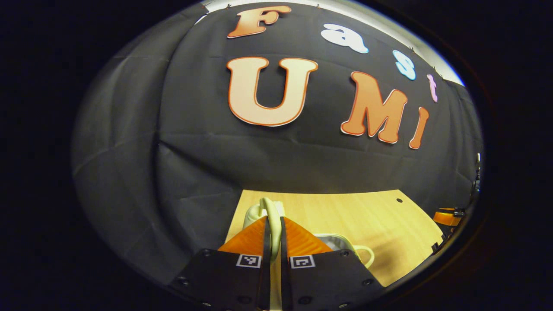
The point at <305, 105> sits 472 mm from the camera.
Straight-line distance, the point at <305, 105> to the point at <340, 85>: 176 mm.
The distance from the point at <181, 242> to the point at <290, 111> is 1003 mm.
Measured from the camera, the point at <181, 242> is 538 mm away.
Relative to the camera, the point at <383, 174> sits at a depth of 647 mm.
The depth of the point at <336, 110> is 478 mm.
From the viewpoint of this photo, the point at <290, 111> is 486 mm away.
Going straight from the point at <336, 110> to the point at <383, 174> covers 550 mm.
